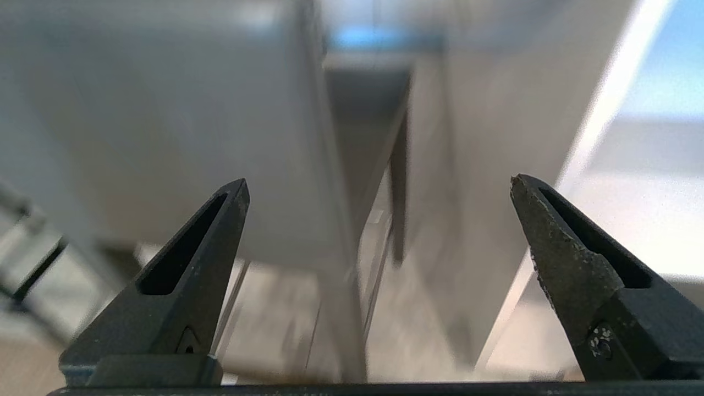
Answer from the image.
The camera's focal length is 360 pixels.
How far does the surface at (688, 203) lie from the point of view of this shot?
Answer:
47.8 centimetres
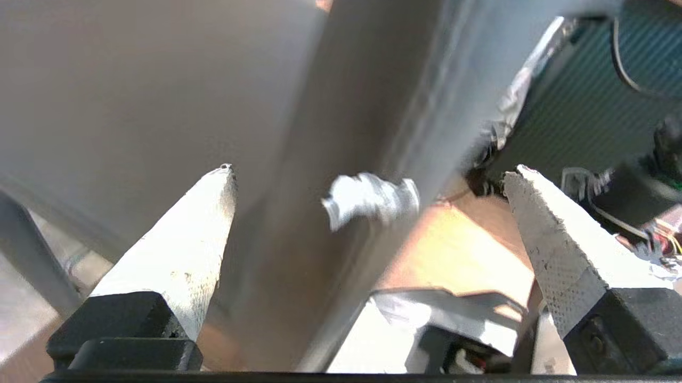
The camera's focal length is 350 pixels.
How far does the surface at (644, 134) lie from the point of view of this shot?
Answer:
66.8 centimetres
